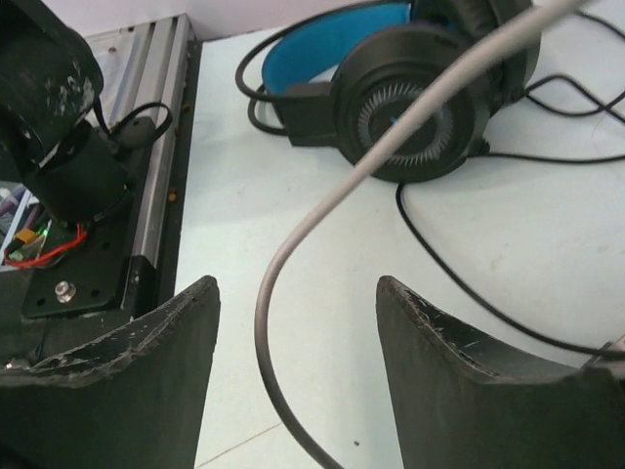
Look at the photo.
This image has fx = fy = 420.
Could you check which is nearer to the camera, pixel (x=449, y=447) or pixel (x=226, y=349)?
pixel (x=449, y=447)
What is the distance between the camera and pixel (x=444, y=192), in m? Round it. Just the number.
0.29
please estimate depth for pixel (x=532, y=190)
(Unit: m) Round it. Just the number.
0.28
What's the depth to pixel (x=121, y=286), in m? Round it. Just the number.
0.28
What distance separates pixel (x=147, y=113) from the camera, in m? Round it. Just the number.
0.38
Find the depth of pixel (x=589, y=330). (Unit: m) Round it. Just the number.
0.22
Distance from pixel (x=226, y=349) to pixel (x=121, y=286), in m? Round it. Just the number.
0.09
